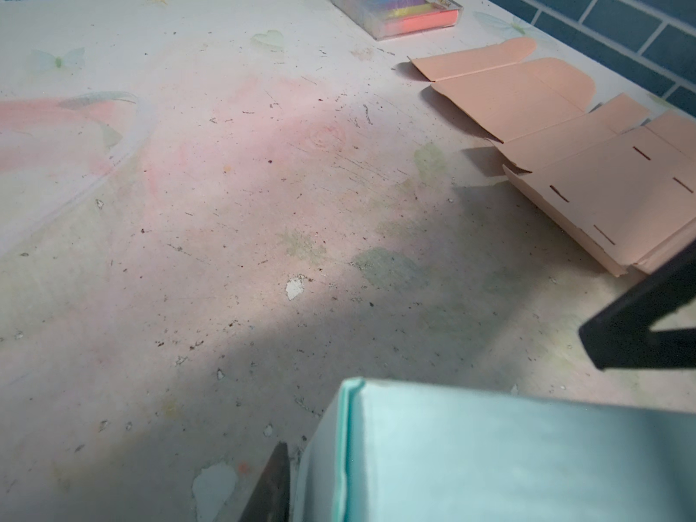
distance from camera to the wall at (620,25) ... 49.1 centimeters
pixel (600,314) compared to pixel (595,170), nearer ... Pixel (600,314)
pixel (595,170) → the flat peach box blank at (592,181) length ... 1.8 centimeters
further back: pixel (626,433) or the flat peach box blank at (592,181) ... The flat peach box blank at (592,181)
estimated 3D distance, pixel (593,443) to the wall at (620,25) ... 64.3 centimeters
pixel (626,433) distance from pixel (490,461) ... 3.5 centimeters
